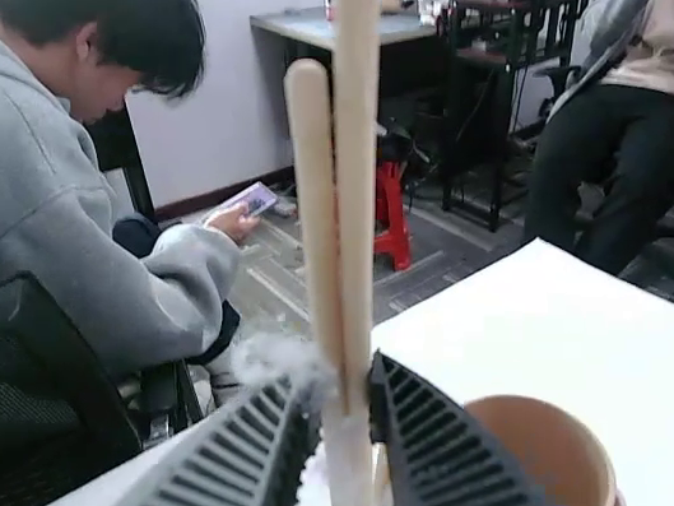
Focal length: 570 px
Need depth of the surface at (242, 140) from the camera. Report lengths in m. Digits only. 2.377
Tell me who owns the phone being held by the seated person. I can't tell who owns the phone from this photo.
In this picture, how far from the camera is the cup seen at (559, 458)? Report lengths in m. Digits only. 0.258
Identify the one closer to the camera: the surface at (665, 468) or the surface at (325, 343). surface at (325, 343)
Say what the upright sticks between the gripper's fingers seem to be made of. They seem to be made of wood.
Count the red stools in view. There is one red stool in view.
